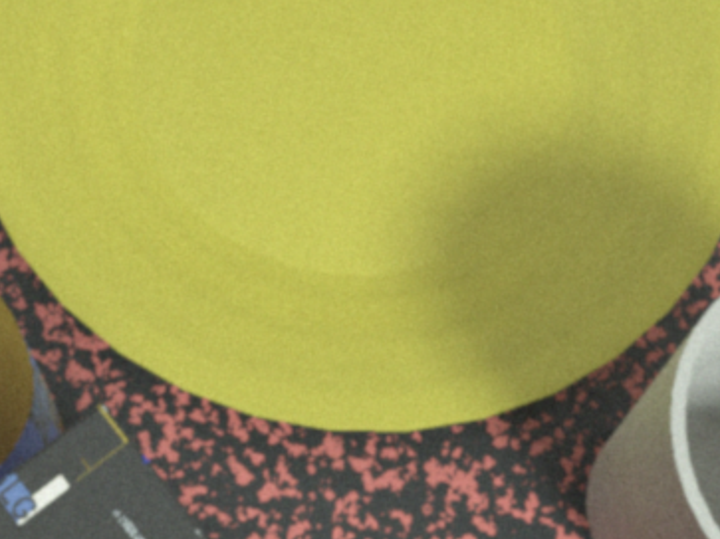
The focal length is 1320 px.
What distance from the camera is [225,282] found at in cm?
40.2

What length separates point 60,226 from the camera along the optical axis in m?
0.391

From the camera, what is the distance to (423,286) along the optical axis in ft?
1.353

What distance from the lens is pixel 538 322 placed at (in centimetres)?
40.3

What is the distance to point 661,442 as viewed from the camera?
306 millimetres

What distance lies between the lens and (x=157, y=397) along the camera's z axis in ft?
1.304

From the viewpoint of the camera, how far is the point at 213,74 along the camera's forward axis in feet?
1.407

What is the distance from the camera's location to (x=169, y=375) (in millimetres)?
376
